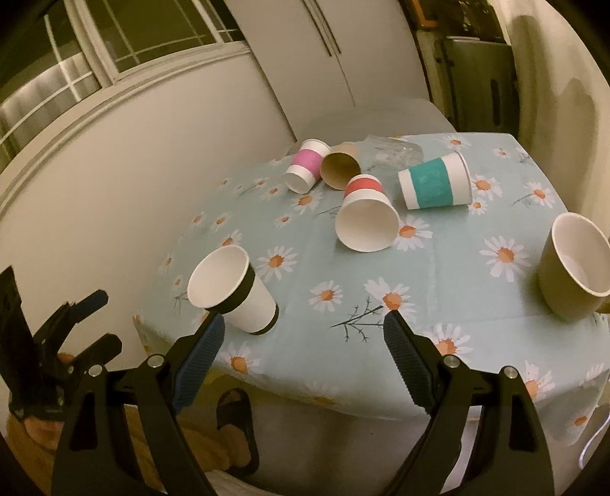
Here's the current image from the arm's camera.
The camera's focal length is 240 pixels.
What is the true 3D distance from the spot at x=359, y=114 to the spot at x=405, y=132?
roughly 28.2 centimeters
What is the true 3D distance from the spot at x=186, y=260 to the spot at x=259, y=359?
roughly 29.8 centimeters
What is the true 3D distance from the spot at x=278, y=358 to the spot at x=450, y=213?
roughly 27.9 centimeters
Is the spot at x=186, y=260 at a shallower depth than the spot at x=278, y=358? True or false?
false
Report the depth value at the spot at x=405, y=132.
roughly 52.7 centimeters
